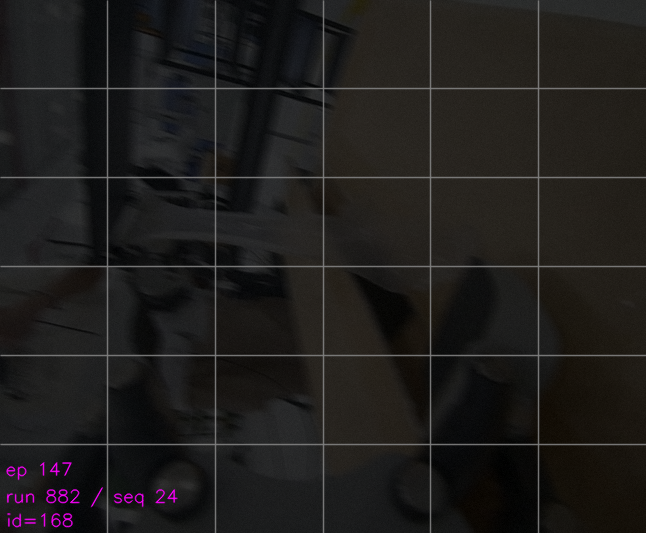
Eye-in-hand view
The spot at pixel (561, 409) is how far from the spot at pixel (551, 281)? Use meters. 0.03
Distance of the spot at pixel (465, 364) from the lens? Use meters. 0.08
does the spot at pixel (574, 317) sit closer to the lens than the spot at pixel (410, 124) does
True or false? True
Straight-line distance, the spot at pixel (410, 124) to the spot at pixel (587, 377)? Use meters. 0.12
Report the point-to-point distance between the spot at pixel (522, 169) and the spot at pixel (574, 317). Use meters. 0.05
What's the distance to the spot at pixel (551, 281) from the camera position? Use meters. 0.09
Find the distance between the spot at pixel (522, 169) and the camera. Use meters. 0.10
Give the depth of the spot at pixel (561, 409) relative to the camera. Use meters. 0.09
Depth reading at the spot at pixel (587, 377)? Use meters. 0.09
